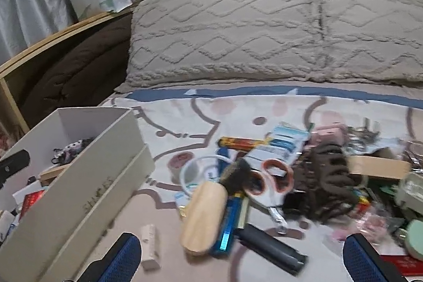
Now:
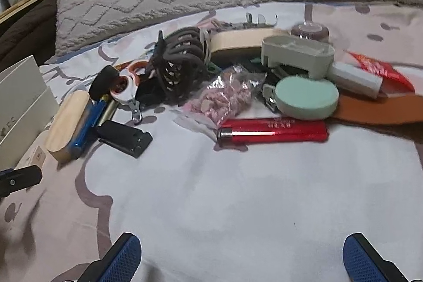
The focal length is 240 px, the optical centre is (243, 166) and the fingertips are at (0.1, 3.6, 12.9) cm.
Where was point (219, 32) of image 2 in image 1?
[354, 152]
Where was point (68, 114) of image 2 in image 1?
[205, 211]
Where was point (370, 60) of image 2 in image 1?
out of view
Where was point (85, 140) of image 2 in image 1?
[229, 243]
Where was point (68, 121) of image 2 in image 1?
[207, 220]
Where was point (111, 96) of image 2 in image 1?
[246, 194]
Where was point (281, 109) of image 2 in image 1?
[408, 249]
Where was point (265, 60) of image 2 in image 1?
[401, 203]
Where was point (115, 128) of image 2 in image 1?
[265, 239]
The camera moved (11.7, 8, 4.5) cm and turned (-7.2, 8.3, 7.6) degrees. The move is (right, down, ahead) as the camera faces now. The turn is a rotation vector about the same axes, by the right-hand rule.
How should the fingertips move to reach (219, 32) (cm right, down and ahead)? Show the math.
Same point in image 1: (354, 152)
Lens distortion: too large to triangulate
Depth ≈ 23.2 cm
Right of the camera ≈ -2.6 cm
Down from the camera ≈ -14.7 cm
From the fingertips = (right, down, depth) - fingertips = (-2.6, -14.7, 23.2) - (0.1, 3.6, 12.9) = (-2.7, -18.3, 10.3) cm
Between the fingers? no
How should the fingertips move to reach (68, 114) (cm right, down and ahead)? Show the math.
Same point in image 1: (205, 211)
Lens distortion: too large to triangulate
Depth ≈ 20.6 cm
Right of the camera ≈ -19.0 cm
Down from the camera ≈ -5.7 cm
From the fingertips = (right, down, depth) - fingertips = (-19.0, -5.7, 20.6) - (0.1, 3.6, 12.9) = (-19.1, -9.3, 7.7) cm
Between the fingers? no
